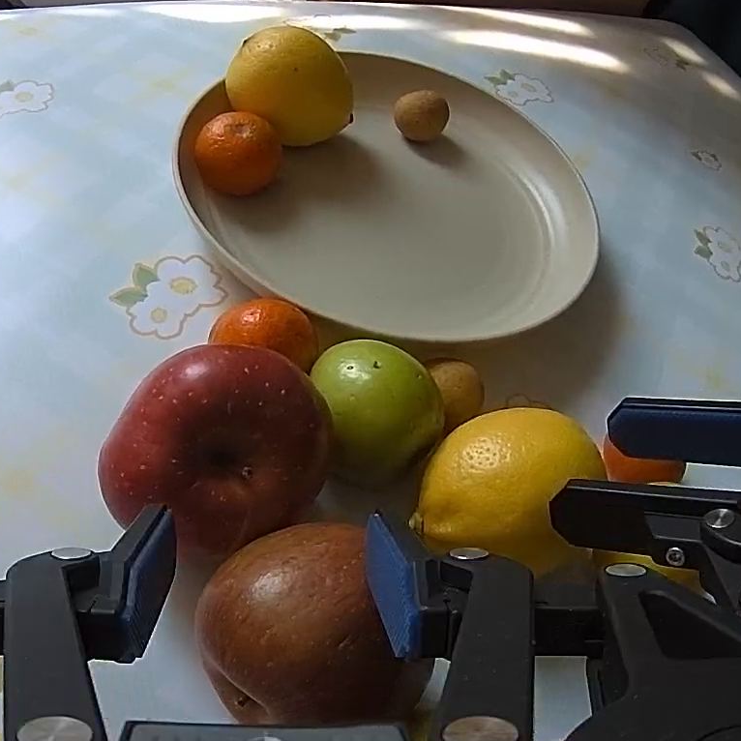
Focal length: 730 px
### On a centred gripper, which side is a bumper pad against the small orange located at <240, 143> least needed, left or right?
[A] left
[B] right
[B] right

### Would you be wrong to say the small orange located at <240, 143> is in neither the centre nor the right of the picture?
[A] yes
[B] no
[B] no

